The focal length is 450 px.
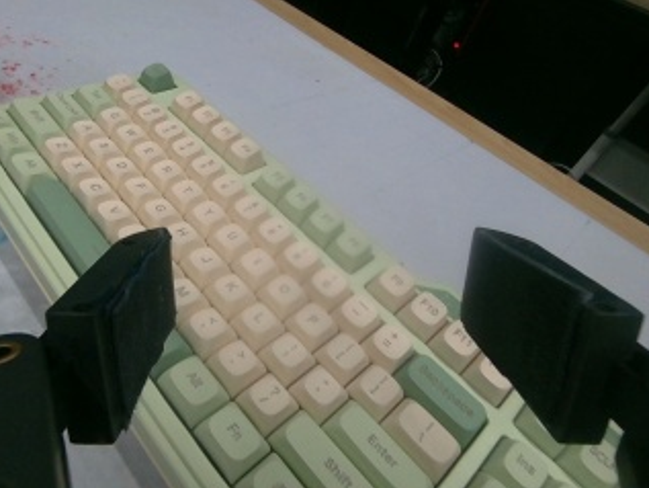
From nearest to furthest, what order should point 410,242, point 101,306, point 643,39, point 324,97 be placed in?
point 101,306
point 410,242
point 324,97
point 643,39

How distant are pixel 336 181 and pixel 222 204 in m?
0.12

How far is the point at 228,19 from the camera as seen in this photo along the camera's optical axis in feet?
1.57

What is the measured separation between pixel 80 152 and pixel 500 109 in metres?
1.71

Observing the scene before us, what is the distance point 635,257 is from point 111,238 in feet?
1.25

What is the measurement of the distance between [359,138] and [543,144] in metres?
1.45

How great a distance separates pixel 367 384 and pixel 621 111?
1.59m

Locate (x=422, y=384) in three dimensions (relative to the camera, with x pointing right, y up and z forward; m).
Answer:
(0.039, -0.056, 0.182)

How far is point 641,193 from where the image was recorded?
1.45 m

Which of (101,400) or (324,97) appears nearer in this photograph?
(101,400)

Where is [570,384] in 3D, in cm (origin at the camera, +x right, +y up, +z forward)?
(4.0, -2.3, 7.7)

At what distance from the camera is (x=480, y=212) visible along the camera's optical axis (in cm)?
34.8

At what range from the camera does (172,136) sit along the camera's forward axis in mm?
247

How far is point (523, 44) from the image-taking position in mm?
1585

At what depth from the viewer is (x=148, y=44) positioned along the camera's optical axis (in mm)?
388

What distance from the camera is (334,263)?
221 millimetres

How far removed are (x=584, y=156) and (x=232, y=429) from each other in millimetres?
1638

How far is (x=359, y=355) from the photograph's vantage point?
0.18 meters

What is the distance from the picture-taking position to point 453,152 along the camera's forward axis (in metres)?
0.40

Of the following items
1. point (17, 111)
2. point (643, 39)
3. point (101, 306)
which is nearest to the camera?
point (101, 306)

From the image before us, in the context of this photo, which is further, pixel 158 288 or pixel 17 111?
pixel 17 111

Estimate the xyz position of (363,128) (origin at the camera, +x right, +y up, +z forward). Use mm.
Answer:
(33, 101, 392)

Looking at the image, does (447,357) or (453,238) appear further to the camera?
(453,238)
